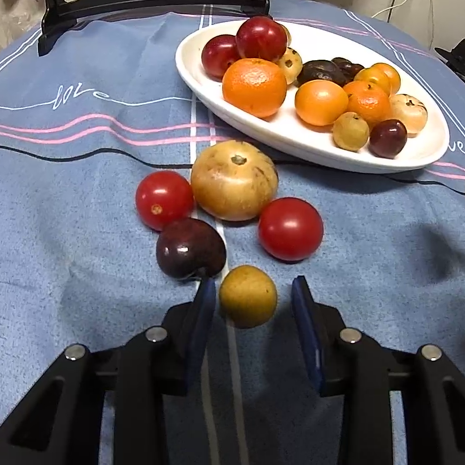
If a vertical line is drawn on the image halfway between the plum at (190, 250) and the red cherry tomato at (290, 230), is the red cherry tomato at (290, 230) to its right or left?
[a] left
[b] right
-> [b]
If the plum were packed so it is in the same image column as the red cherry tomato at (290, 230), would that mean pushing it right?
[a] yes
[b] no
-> [a]
